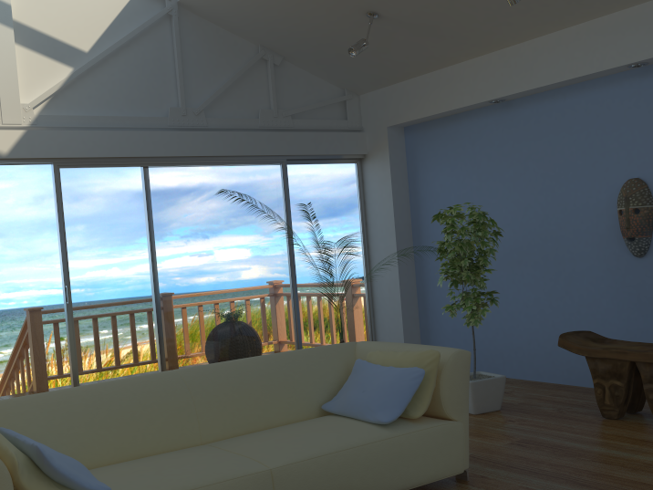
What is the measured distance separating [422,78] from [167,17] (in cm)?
217

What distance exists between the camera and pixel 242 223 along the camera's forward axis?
6.81 metres

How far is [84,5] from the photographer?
20.1 ft

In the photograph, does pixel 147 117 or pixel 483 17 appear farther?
pixel 147 117

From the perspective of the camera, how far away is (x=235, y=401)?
3.88 meters

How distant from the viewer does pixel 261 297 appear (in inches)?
271

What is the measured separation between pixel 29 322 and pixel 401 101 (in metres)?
4.09

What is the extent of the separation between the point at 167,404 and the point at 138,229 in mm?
2804

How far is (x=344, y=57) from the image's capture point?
22.6 ft

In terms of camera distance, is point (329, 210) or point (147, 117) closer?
point (147, 117)

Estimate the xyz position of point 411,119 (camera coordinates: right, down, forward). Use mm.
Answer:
(729, -1080, 7040)

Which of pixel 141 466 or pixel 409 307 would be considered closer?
pixel 141 466

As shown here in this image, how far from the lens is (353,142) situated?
7.46 metres

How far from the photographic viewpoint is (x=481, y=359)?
6835mm

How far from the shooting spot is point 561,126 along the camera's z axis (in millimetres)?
6055

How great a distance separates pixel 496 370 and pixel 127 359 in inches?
118

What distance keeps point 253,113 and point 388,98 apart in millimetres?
1228

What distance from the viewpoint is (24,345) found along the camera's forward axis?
803cm

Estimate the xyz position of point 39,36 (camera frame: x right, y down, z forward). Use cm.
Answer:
(-212, -153, 591)

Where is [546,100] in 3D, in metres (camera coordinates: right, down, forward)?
(1.63, -1.07, 6.14)

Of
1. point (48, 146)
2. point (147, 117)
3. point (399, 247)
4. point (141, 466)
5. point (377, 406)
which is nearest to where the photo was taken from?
point (141, 466)

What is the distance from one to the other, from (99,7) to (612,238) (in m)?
4.16

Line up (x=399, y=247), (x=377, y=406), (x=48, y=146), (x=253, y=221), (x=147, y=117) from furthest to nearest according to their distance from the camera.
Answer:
(x=399, y=247), (x=253, y=221), (x=147, y=117), (x=48, y=146), (x=377, y=406)
